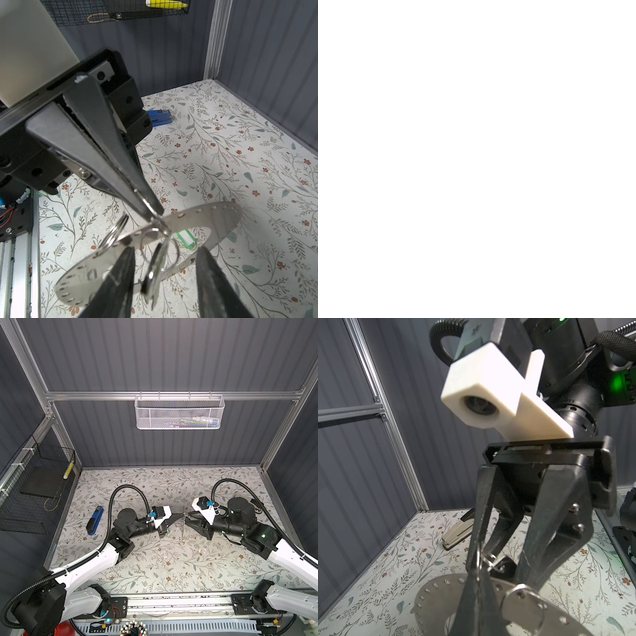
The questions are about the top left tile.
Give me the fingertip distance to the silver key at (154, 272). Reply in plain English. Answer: The straight-line distance between the gripper tips and the silver key at (154, 272) is 1.1 centimeters.
